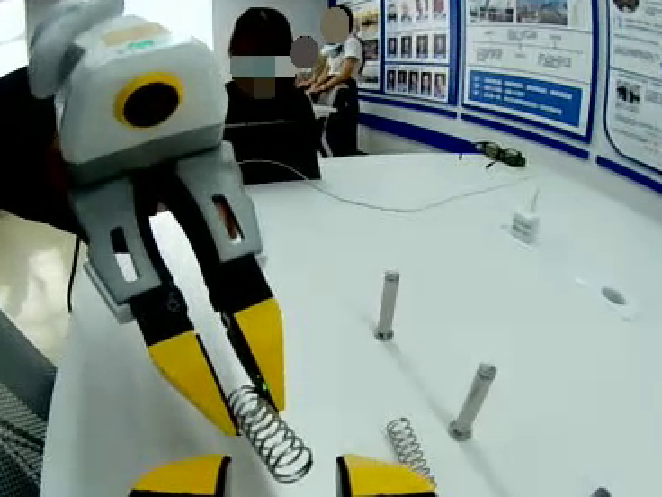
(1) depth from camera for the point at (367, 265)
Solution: 419 millimeters
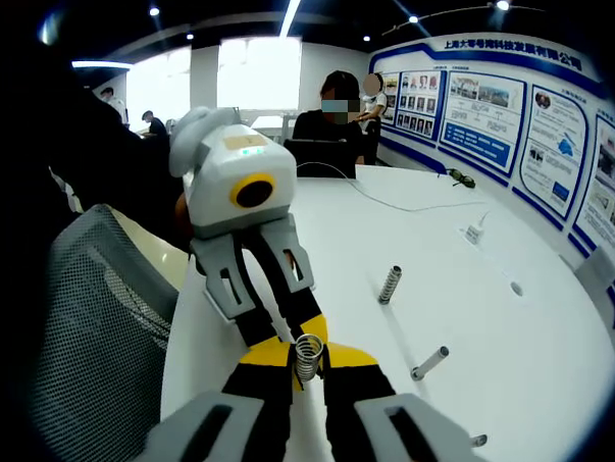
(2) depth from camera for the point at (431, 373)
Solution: 169 millimeters
